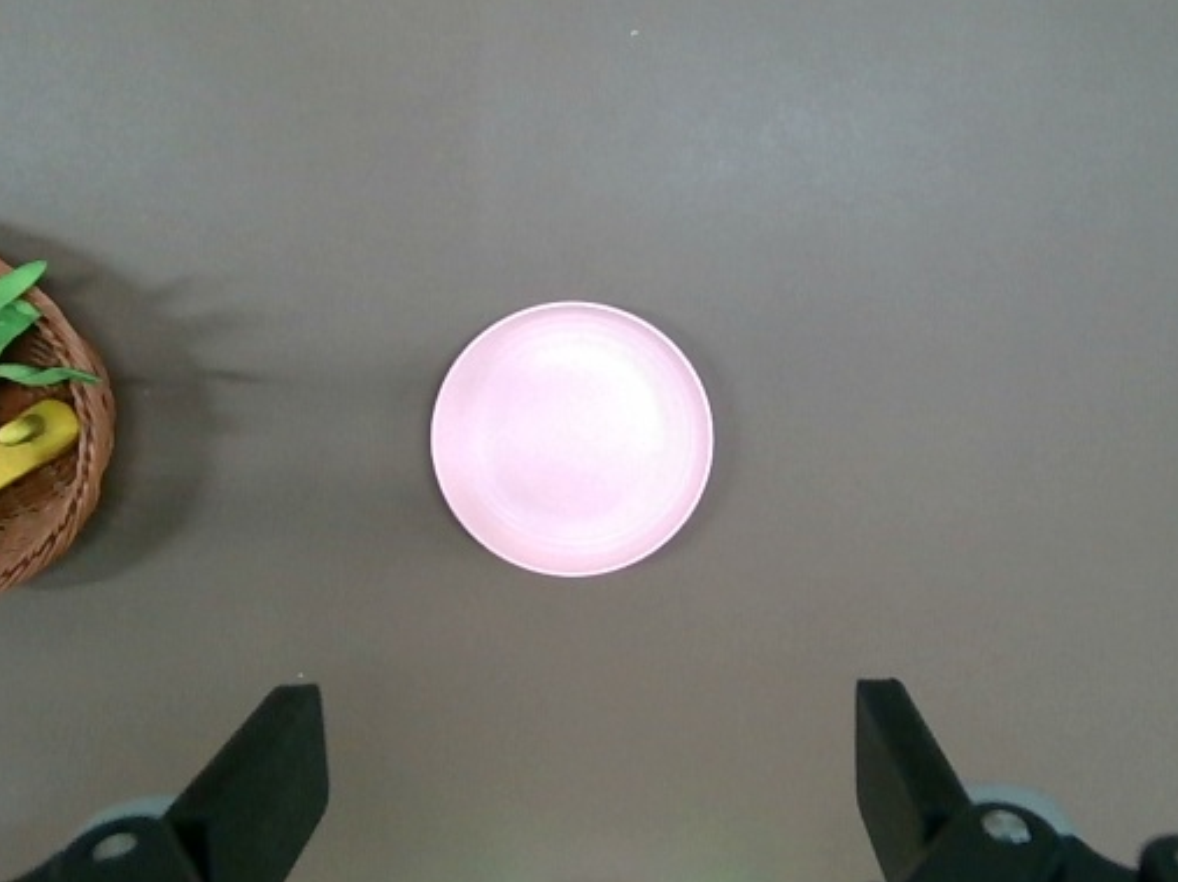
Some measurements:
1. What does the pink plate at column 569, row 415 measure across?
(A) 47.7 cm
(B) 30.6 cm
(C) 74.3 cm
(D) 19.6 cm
D
